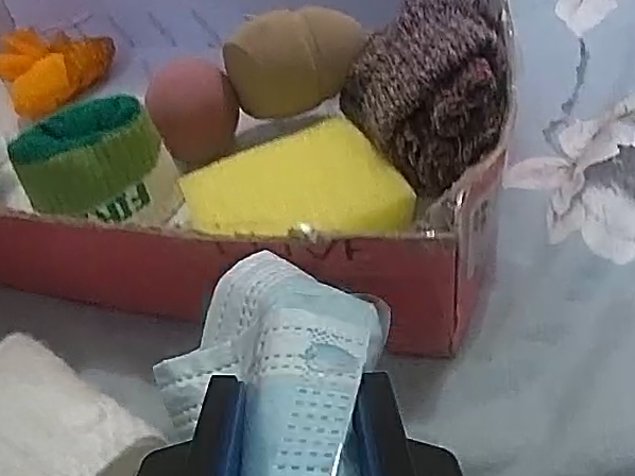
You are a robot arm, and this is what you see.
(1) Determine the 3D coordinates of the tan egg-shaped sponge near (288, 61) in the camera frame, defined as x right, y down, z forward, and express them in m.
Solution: (-0.005, -0.059, 0.231)
